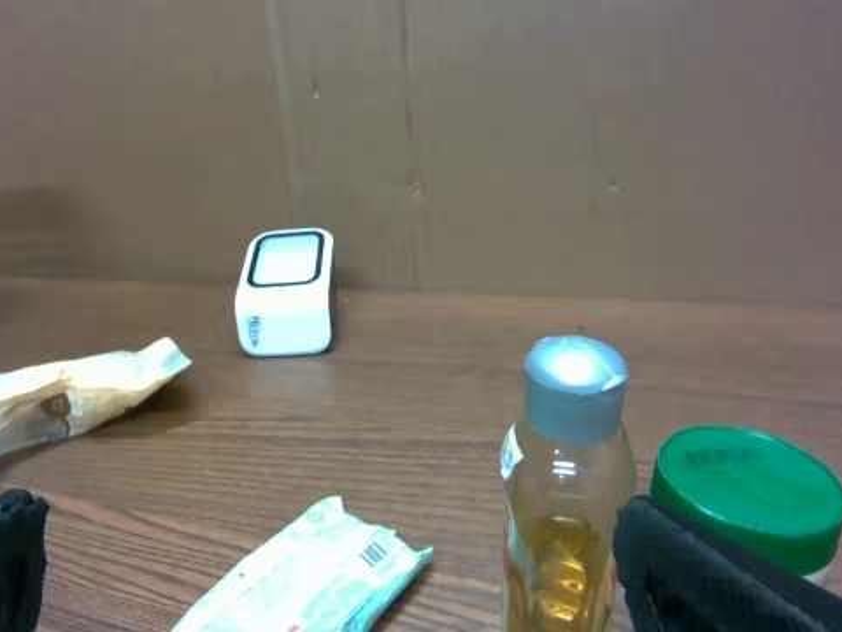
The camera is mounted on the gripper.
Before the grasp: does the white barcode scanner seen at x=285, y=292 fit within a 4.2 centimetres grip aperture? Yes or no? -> no
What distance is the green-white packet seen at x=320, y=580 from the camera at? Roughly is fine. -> 28 centimetres
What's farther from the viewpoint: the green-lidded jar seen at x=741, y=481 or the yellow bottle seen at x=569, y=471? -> the green-lidded jar
